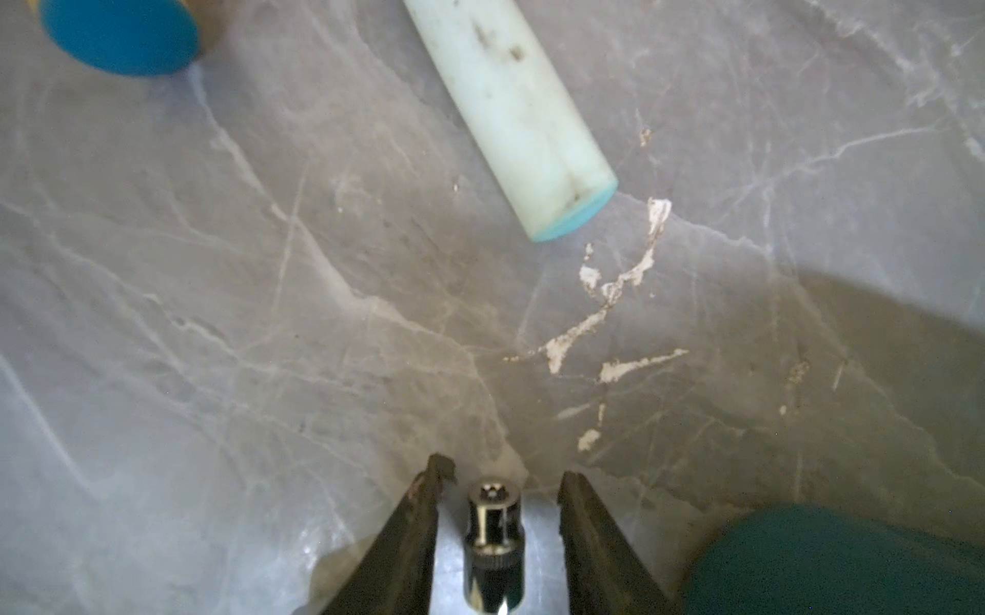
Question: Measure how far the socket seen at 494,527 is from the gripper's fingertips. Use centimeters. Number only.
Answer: 0.9

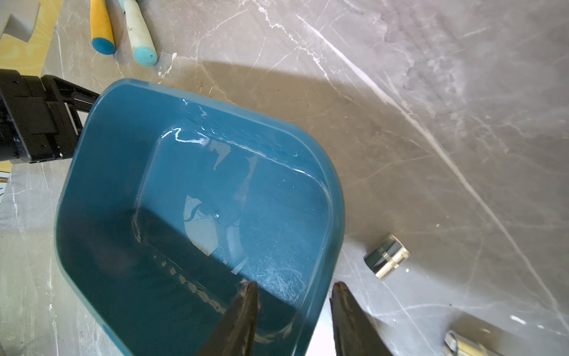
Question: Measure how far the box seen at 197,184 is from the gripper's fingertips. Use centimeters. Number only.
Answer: 15.2

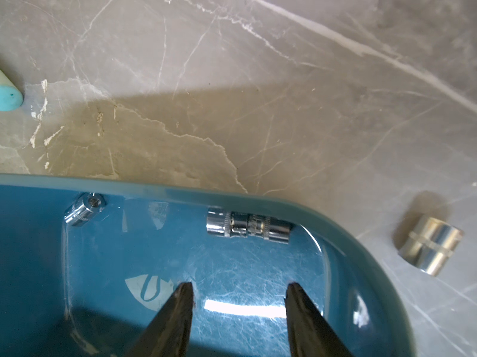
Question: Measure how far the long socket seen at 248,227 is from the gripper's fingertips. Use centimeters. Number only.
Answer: 3.7

